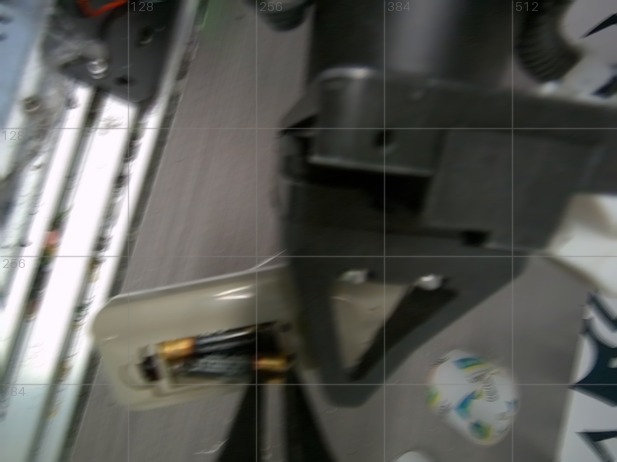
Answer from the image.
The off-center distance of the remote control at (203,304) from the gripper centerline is 2.6 centimetres to the left.
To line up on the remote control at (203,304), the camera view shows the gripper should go up.
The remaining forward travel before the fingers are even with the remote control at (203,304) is 1.4 centimetres.
